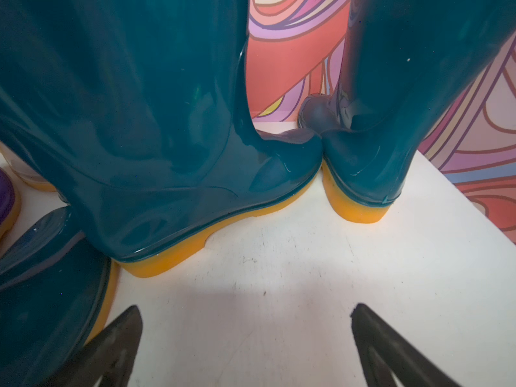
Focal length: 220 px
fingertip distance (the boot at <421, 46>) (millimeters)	177
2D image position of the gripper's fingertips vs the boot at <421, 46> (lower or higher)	lower
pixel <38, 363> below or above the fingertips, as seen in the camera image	below
